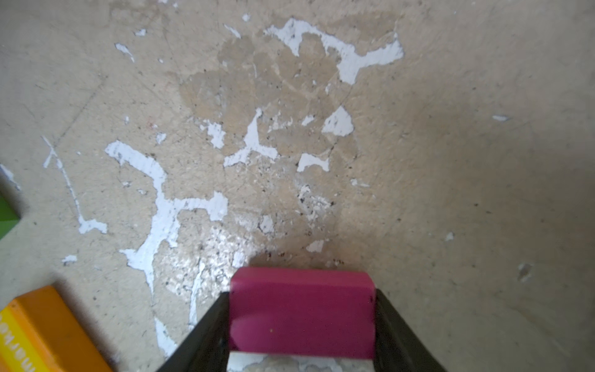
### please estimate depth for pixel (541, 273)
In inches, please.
3.9 in

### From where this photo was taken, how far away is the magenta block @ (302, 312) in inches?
3.4 in

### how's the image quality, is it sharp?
a bit soft and blurry

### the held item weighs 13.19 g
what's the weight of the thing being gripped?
13.19 g

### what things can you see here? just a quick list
magenta block, yellow-orange block, part of something green, black gripper fingers, worn floor with white patches

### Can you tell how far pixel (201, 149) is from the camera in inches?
4.3 in

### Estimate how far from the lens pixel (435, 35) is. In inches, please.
4.1 in

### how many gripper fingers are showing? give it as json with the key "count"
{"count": 2}

